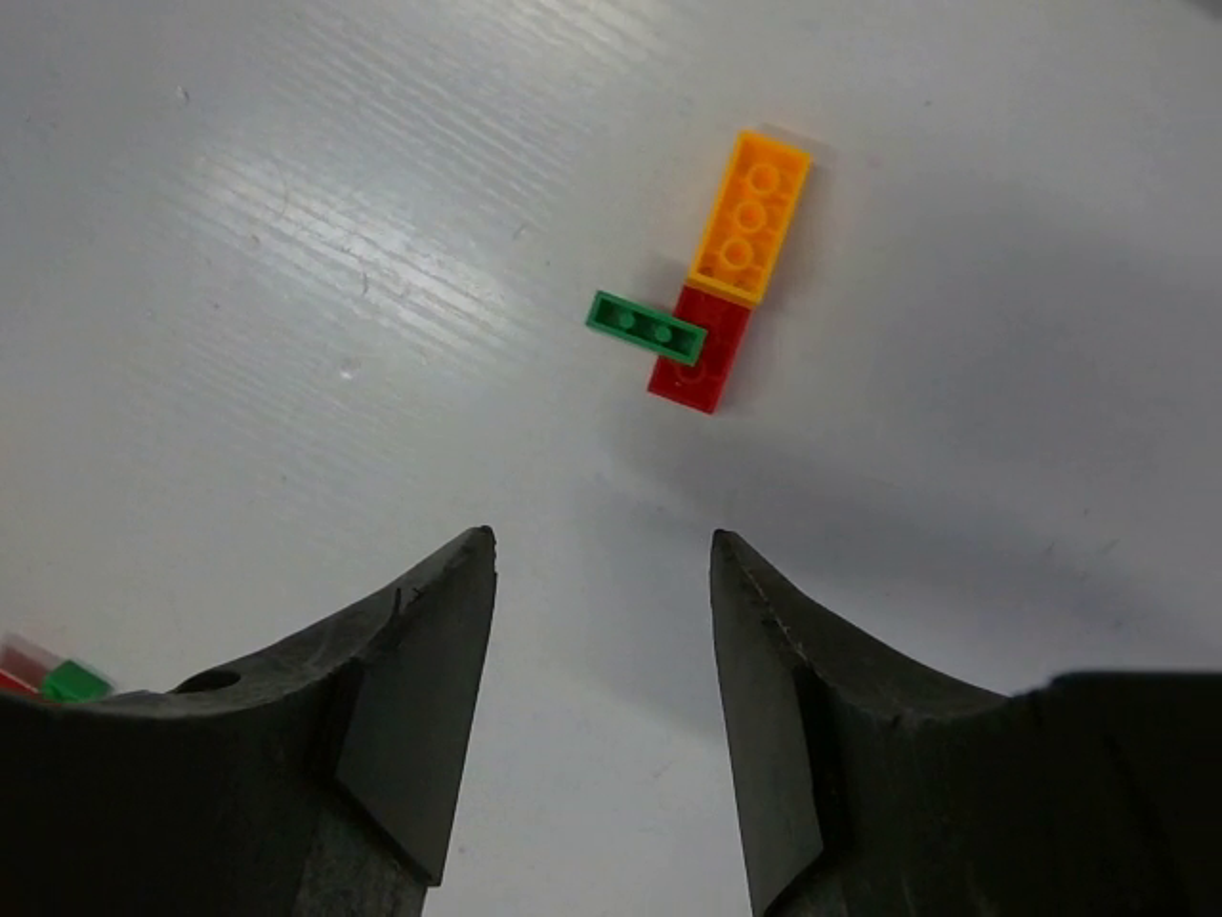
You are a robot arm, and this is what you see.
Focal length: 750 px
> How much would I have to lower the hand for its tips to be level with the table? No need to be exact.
5 cm
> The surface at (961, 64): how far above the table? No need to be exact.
0 cm
